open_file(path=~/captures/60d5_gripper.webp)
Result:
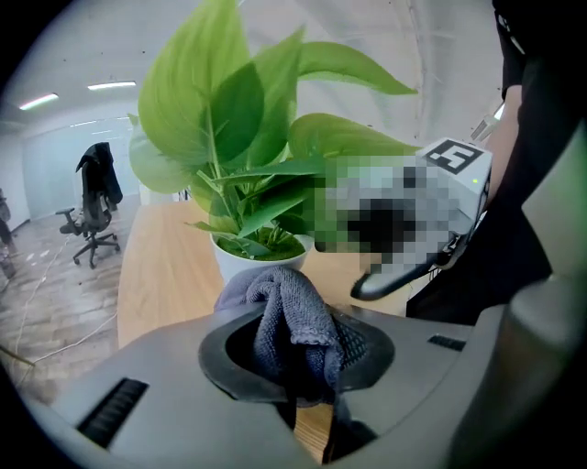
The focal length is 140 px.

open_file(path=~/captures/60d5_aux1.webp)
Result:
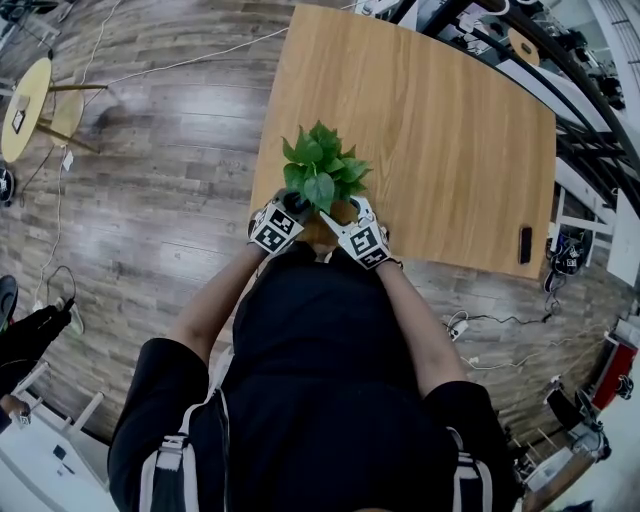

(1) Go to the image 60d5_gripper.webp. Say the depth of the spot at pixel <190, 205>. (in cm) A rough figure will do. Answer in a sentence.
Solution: The picture puts the spot at pixel <190, 205> at a depth of 49 cm.
